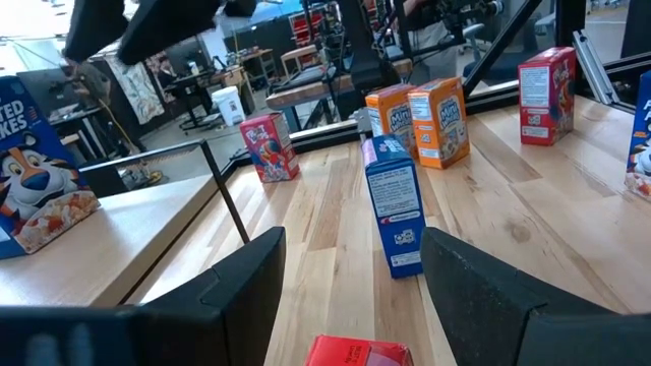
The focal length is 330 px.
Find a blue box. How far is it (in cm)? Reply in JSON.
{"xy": [392, 181], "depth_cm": 27.9}
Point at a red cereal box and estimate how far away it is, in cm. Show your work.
Pixel: (336, 351)
Endpoints: (310, 350), (408, 350)
Size in pixels = 408 - 310 = 98 px
Real size ≈ 3.6 cm
Distance from the camera = focal length * real size / size in pixels = 330 * 3.6 / 98 = 12.1 cm
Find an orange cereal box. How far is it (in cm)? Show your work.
Pixel: (437, 103)
Endpoints: (414, 128), (465, 119)
Size in pixels = sqrt((465 - 414)^2 + (128 - 119)^2) = 52 px
Real size ≈ 8.1 cm
Distance from the camera = focal length * real size / size in pixels = 330 * 8.1 / 52 = 51.4 cm
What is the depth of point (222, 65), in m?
4.387
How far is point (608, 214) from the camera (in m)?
0.326
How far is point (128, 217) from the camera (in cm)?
26.0
